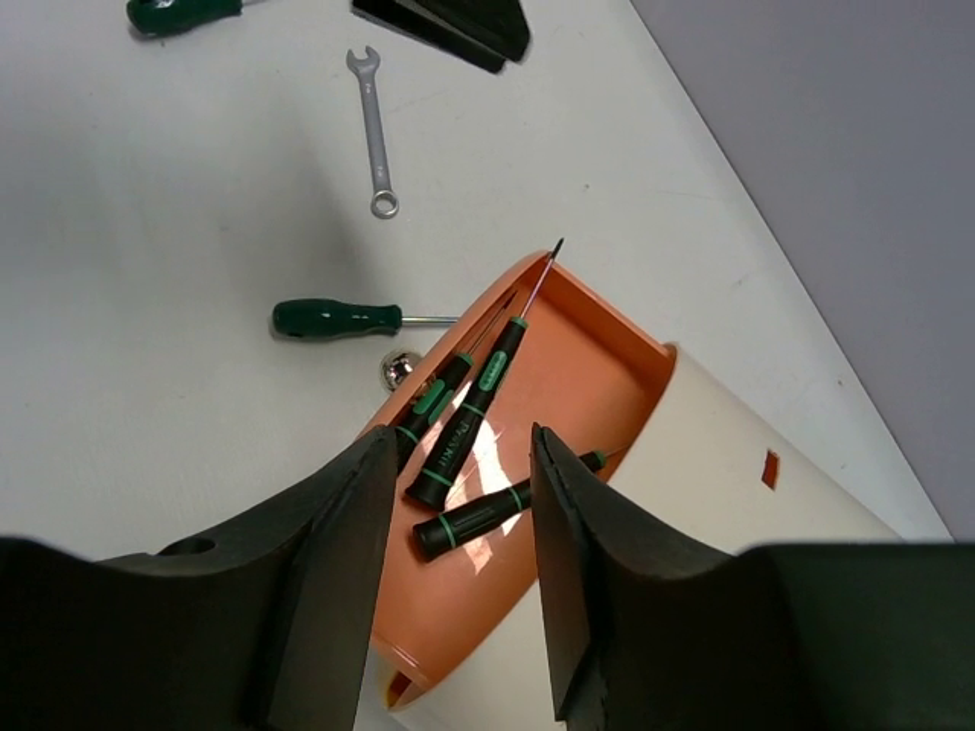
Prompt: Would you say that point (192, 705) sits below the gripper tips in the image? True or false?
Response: True

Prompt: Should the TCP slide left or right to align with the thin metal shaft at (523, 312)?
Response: right

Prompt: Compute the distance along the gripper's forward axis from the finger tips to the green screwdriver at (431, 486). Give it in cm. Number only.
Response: 4.6

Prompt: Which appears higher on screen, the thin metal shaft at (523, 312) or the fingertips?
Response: The thin metal shaft at (523, 312)

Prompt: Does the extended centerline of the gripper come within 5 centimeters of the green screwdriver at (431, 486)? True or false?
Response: False

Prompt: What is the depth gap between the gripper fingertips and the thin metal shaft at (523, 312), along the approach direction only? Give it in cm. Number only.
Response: 13.2

